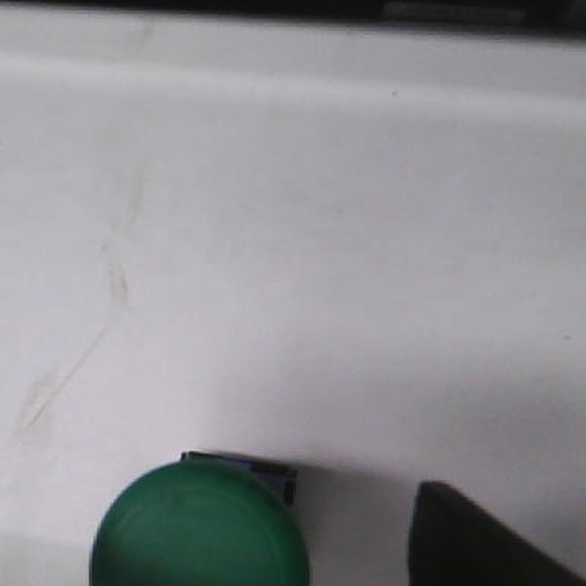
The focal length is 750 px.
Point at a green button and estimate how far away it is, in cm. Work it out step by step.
Location: (198, 557)
Endpoints: (91, 576), (309, 576)
Size in the image = 309 - 91 = 218 px
Physical size ≈ 3.8 cm
Distance from the camera = focal length * physical size / size in the image = 750 * 3.8 / 218 = 13.1 cm
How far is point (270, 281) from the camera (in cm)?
21.5
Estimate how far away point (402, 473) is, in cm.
20.2
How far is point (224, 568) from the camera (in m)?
0.13
